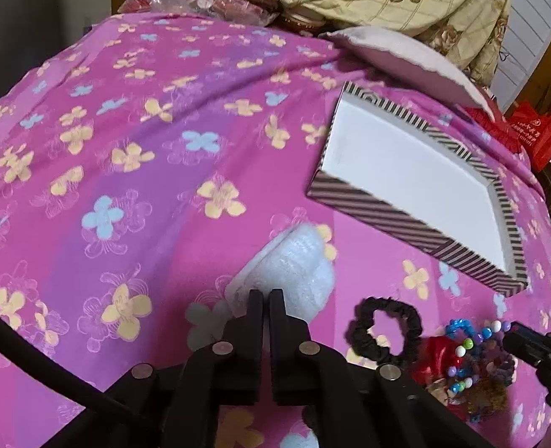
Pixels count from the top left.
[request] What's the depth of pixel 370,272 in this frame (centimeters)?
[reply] The distance from the camera to pixel 370,272 is 21.5 cm.
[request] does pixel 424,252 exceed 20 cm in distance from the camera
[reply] Yes
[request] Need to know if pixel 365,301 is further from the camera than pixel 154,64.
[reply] No
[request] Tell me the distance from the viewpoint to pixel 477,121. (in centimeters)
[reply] The z-distance from the camera to pixel 477,121 is 56.8 cm.
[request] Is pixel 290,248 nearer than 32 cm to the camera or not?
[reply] Yes
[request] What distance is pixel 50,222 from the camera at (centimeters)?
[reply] Measured from the camera, pixel 50,222 is 16.4 cm away.
